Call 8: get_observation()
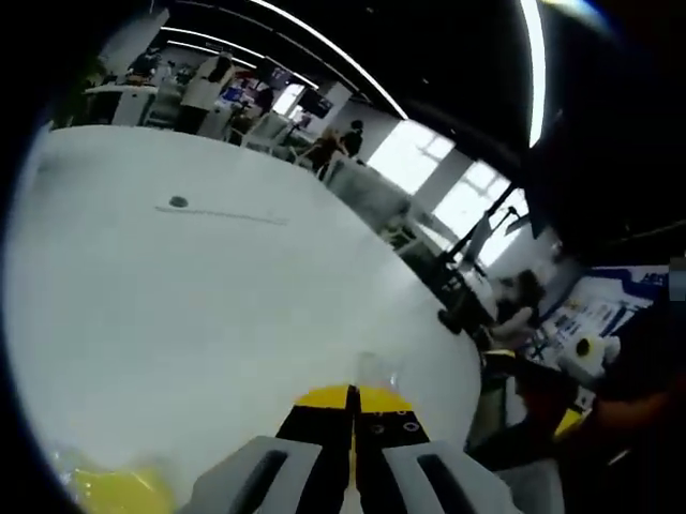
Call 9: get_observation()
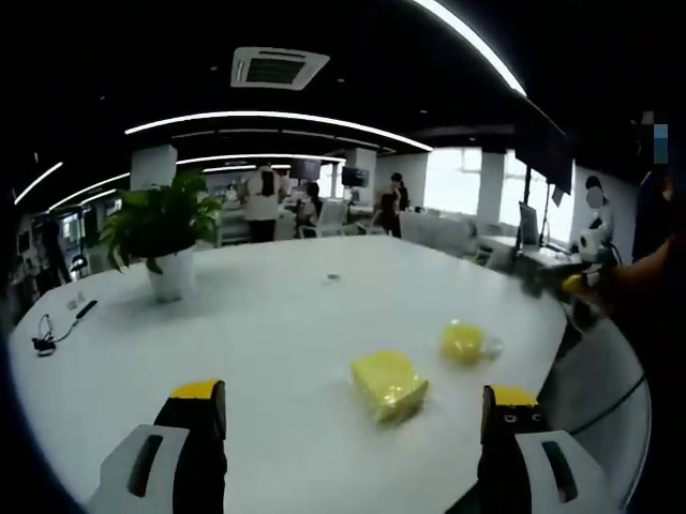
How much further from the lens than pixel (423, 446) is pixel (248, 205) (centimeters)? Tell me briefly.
Around 219.4 cm, I think.
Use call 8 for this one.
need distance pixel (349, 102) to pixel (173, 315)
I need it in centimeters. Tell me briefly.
Roughly 700.4 cm in a straight line.
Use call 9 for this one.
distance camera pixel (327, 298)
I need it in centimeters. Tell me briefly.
About 54.9 cm from the camera.
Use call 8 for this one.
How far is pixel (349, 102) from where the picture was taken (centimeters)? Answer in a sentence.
The camera is 501.9 cm from pixel (349, 102).
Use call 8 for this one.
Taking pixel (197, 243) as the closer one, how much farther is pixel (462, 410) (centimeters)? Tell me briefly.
Around 7.6 cm deeper.
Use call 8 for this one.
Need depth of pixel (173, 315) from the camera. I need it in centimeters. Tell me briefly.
Somewhere near 17.8 cm.
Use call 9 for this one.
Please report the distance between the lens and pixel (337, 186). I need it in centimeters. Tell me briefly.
Estimated at 593.9 cm.
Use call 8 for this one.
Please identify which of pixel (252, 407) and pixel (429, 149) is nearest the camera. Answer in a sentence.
It looks like pixel (252, 407) is nearer.
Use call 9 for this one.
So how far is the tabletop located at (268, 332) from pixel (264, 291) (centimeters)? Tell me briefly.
Approximately 18.6 cm.
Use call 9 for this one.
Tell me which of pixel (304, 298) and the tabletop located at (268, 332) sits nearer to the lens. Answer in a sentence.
Pretty sure it's the tabletop located at (268, 332).
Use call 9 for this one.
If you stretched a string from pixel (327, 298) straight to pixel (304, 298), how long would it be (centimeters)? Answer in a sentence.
I get 5.5 cm.
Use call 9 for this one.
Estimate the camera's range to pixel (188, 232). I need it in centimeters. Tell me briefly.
Roughly 43.3 cm from the viewpoint.
